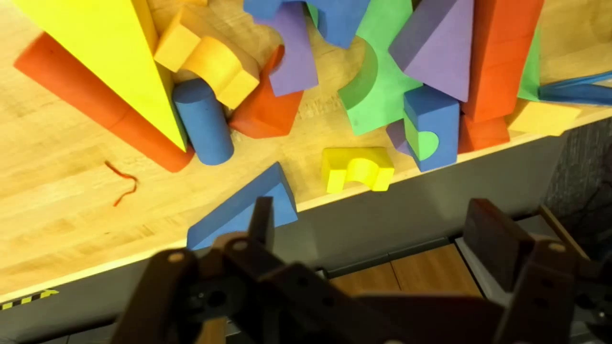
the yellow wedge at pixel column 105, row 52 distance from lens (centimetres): 25.1
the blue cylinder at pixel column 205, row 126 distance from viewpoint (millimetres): 304
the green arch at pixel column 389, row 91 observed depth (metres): 0.318
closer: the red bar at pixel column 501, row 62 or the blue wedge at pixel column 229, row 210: red bar
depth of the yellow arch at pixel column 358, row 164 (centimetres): 40.2
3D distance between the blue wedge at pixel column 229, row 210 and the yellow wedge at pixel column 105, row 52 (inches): 8.6
